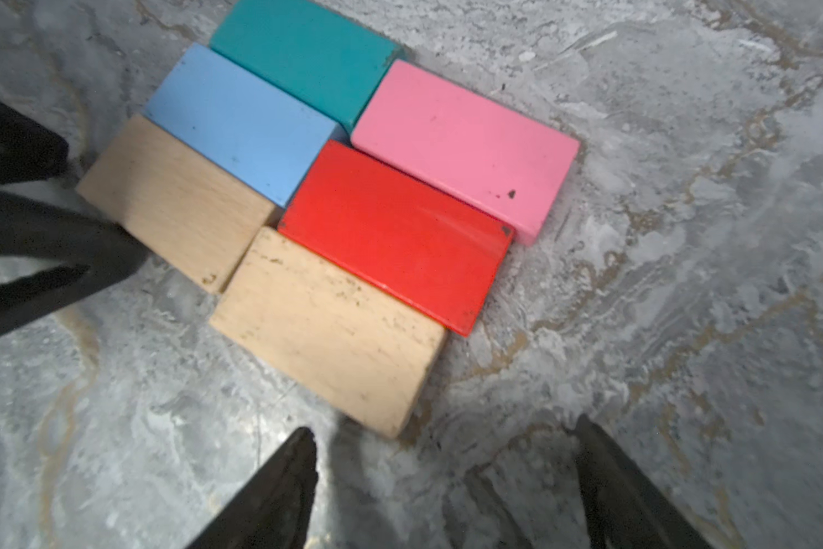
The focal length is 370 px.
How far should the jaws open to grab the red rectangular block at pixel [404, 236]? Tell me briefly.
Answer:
It's about 0.029 metres across.
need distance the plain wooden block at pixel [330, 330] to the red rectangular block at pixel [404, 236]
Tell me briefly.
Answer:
I'd say 0.030 metres.
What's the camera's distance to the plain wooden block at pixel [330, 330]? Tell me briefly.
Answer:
0.096 metres, roughly.
